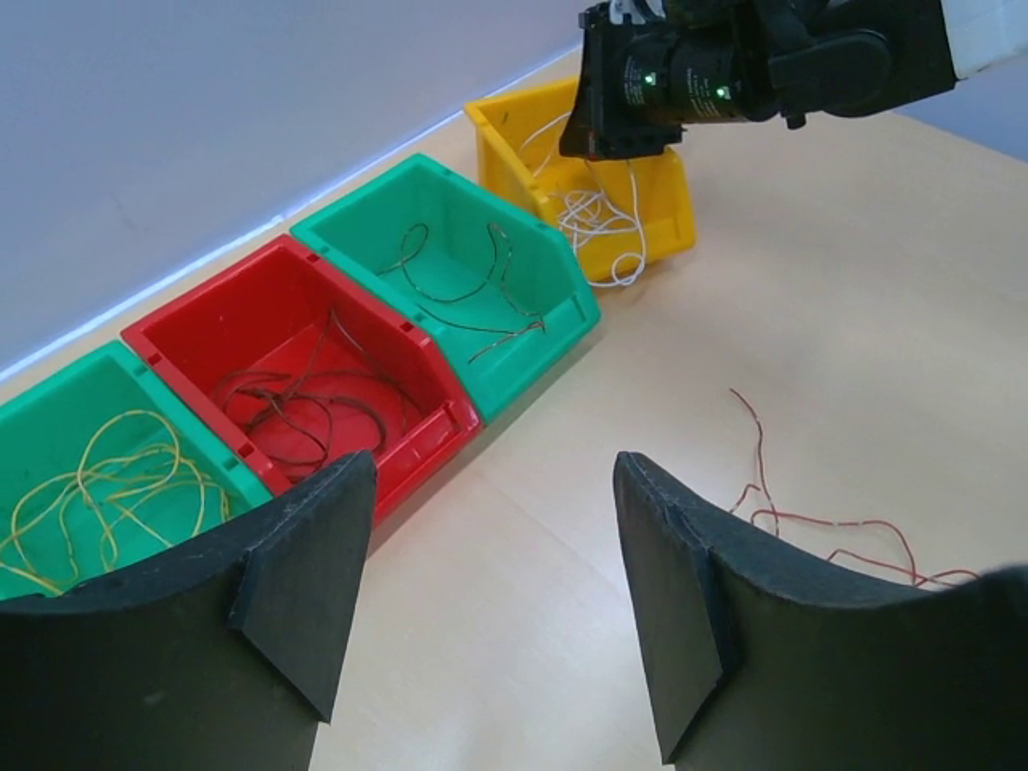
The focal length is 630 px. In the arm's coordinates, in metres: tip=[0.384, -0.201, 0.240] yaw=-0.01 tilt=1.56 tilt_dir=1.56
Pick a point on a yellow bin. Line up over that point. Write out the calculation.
Yellow bin: at (519, 124)
Spot straight below the gripper: (515, 692)
Offset right in the image ≈ 0.006 m
Offset up in the image ≈ 0.420 m
Image right, in the arm's axes = (cos(yaw), sin(yaw)) = (cos(-0.01), sin(-0.01)) = (1.000, -0.010)
Image up, in the arm's axes = (-sin(yaw), cos(yaw)) = (0.010, 1.000)
Move = offset right × image right + offset up × image up = 0.006 × (1.000, -0.010) + 0.420 × (0.010, 1.000) = (0.010, 0.420) m
Goal = tip + move = (0.384, -0.201) + (0.010, 0.420) = (0.394, 0.219) m
Distance to move = √(0.010² + 0.420²) = 0.420 m
Lined up before the move (within 0.02 m)? 0.420 ≥ 0.02, so no
